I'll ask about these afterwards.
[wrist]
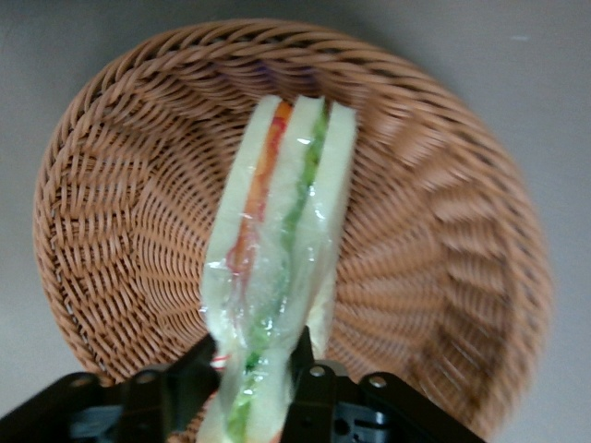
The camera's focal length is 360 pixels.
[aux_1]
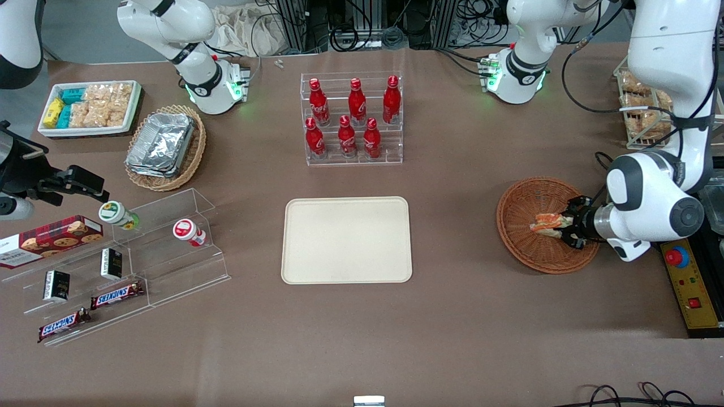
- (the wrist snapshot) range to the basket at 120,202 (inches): 9.1
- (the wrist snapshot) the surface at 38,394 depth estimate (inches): 4.1
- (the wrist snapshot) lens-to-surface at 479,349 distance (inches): 8.0
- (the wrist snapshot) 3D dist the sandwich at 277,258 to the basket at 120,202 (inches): 5.6
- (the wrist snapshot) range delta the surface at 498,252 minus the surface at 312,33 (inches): 1.2
